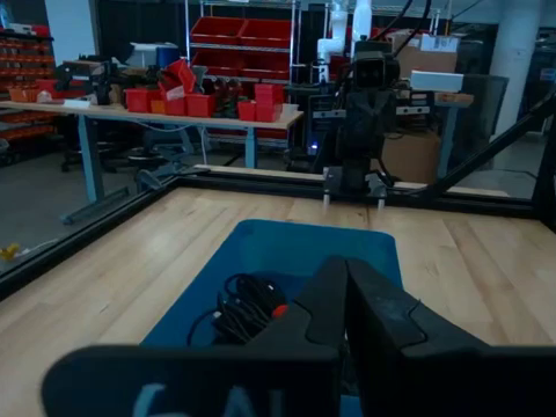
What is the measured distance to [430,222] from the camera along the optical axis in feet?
2.120

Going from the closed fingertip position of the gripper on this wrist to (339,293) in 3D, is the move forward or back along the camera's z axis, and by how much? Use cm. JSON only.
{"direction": "back", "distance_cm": 2.9}

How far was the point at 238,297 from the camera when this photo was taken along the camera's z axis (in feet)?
1.261

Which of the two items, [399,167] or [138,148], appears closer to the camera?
[399,167]

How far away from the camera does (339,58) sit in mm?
2223

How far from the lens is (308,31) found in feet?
12.851

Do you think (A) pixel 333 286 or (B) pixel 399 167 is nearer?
(A) pixel 333 286

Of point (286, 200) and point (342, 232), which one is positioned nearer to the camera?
point (342, 232)

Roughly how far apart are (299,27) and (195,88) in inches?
82.38

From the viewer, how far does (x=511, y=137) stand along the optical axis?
2.098 ft

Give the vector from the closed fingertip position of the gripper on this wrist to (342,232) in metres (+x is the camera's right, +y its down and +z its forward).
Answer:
(0.057, 0.008, 0.336)

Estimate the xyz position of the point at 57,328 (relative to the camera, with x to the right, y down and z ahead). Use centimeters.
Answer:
(-20.7, 11.3, 37.2)

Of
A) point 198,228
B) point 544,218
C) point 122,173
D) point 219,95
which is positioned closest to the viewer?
point 198,228

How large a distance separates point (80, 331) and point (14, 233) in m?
2.649

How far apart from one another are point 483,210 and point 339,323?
74.3 centimetres

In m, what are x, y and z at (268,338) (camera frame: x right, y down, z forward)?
(-0.001, 0.021, 0.061)

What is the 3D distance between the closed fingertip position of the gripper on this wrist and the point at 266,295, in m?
0.285

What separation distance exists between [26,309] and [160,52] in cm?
449.7

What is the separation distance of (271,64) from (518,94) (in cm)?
289.5

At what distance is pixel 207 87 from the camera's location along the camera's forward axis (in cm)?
227.8

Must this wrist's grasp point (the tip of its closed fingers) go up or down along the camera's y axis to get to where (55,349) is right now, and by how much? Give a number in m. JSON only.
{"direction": "down", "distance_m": 0.103}

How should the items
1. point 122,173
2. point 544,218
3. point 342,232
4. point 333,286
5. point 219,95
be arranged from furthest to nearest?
point 122,173 > point 219,95 > point 544,218 > point 342,232 > point 333,286

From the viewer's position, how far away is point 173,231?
58.9cm

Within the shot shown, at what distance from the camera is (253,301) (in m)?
0.375

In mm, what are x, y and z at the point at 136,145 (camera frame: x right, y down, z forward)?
(-1430, -641, 3970)

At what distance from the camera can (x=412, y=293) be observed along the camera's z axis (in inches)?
17.20

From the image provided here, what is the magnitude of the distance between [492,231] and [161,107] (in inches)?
82.33
